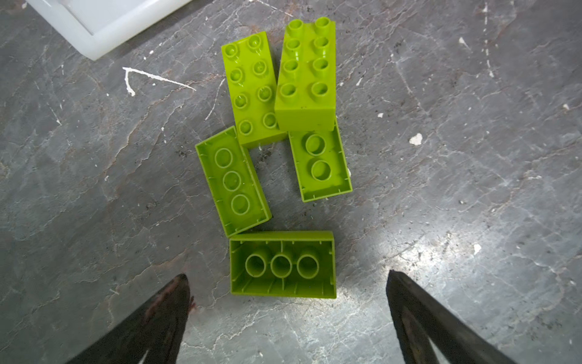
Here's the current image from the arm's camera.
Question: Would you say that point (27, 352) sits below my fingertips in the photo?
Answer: Yes.

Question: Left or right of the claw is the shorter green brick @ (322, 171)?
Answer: right

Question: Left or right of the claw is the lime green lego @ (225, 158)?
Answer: left

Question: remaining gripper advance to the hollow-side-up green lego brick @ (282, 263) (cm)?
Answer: 2.8

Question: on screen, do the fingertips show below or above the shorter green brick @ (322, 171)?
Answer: Below.

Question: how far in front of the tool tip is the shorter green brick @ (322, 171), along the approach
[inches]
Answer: 2.2

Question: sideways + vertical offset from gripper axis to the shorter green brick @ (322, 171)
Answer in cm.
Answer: 2.2 to the right / 2.9 up

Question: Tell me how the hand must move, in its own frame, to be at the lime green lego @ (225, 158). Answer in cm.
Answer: 4.4 to the left / 3.2 up / 7.0 forward

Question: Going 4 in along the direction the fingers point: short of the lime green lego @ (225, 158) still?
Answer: No.

